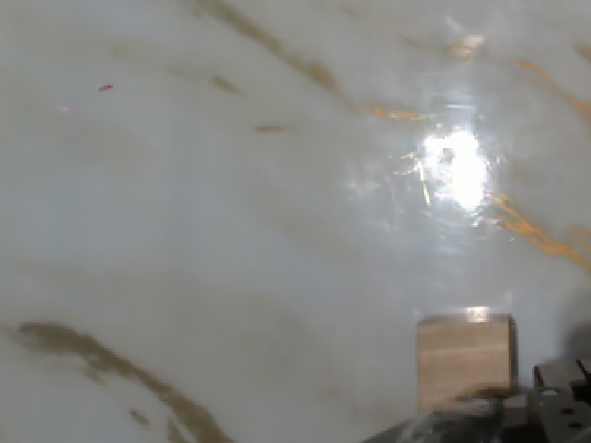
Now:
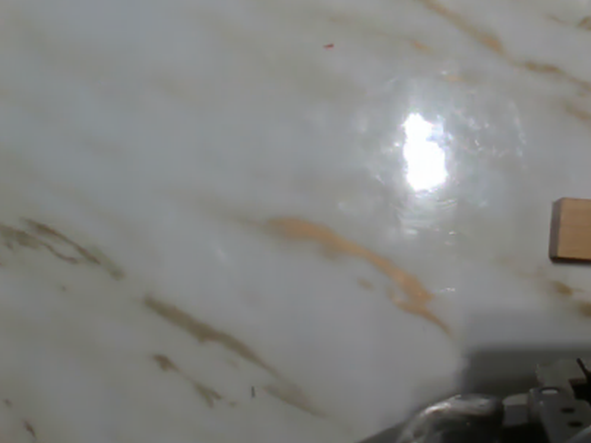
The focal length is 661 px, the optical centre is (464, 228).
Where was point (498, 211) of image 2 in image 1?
[325, 315]
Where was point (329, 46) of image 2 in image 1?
[108, 86]
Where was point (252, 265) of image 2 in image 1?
[2, 380]
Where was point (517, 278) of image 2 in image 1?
[349, 412]
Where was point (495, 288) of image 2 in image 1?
[318, 426]
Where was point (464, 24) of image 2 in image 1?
[286, 53]
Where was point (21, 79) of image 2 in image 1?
out of view
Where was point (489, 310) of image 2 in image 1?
out of view
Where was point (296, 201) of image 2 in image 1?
[58, 295]
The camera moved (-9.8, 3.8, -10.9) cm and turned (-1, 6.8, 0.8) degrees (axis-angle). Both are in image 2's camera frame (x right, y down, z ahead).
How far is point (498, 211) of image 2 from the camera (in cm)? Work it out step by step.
Match in image 1: (325, 315)
Lens distortion: small
Corrected for the turn = (325, 315) rotated by (1, -6.8, -0.8) degrees = (242, 308)
Parallax in x = 242 − 498 = -256 px
Pixels from centre = 242 − 464 = -222 px
Depth = (focal length × move right − pixels from centre × move ahead) / parallax = (661 × (-9.8) − (-222) × (-10.9)) / (-256) = (-6477.8 − 2419.8) / (-256) = -8897.6 / (-256) = 34.8 cm
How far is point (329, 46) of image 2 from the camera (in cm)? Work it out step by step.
Match in image 1: (108, 86)
Lens distortion: small
Corrected for the turn = (108, 86) rotated by (1, -6.8, -0.8) degrees = (-5, 68)
Parallax in x = -5 − 329 = -334 px
Pixels from centre = -5 − 464 = -469 px
Depth = (focal length × move right − pixels from centre × move ahead) / parallax = (661 × (-9.8) − (-469) × (-10.9)) / (-334) = (-6477.8 − 5112.1) / (-334) = -11589.9 / (-334) = 34.7 cm
